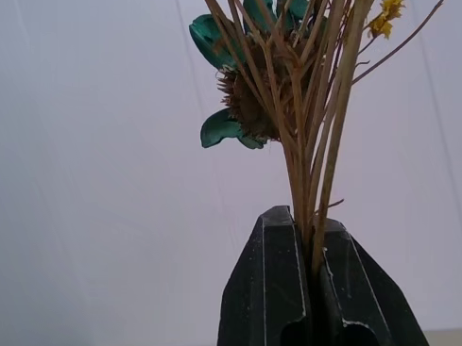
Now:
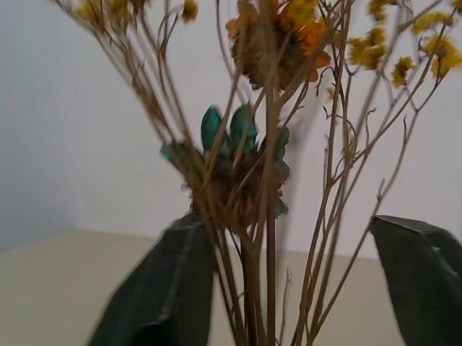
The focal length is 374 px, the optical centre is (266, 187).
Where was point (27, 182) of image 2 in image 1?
[51, 313]
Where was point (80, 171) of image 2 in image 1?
[100, 294]
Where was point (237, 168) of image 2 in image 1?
moved
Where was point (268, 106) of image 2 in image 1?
moved
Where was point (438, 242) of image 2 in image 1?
on the gripper
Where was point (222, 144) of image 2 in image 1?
on the gripper
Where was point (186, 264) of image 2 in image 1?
on the gripper
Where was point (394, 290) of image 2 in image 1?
on the gripper
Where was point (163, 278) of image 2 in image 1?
on the gripper
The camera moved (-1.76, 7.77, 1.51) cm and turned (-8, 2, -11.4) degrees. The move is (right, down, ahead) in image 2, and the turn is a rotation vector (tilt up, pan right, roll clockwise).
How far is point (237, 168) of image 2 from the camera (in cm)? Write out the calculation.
In image 1: it moved, so can't triangulate
Depth ≈ 10.6 cm
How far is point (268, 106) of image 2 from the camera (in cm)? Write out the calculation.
In image 1: it moved, so can't triangulate
Depth ≈ 10.8 cm
